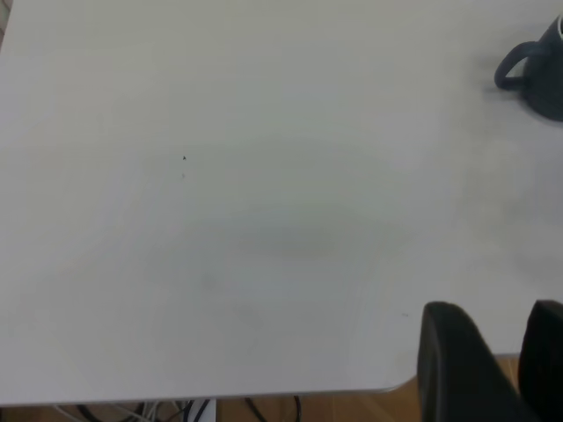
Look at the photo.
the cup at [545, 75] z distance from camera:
51.8 cm.
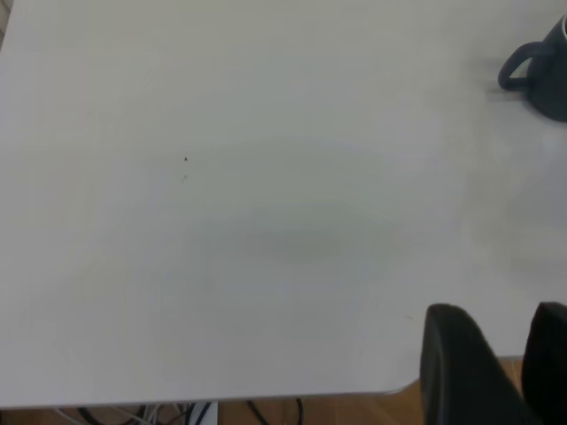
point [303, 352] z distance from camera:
46.5 cm.
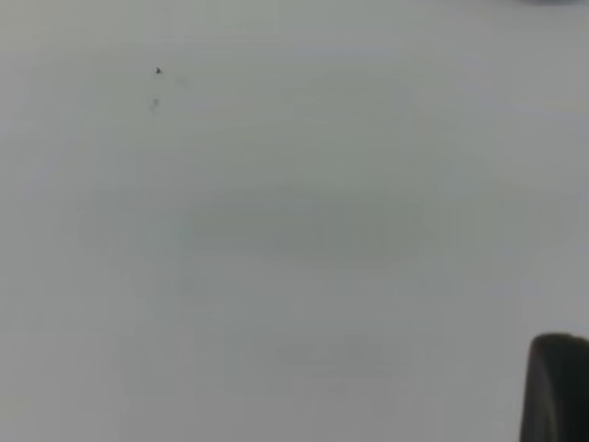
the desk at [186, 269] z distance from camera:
50.6 cm.
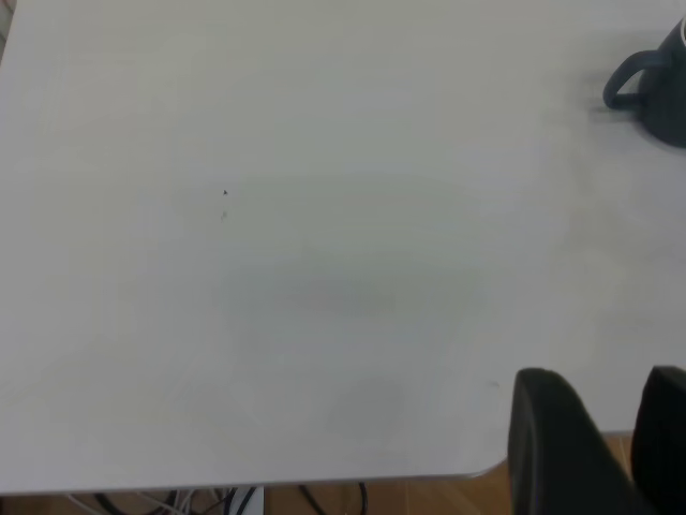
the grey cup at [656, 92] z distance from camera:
52.9 cm.
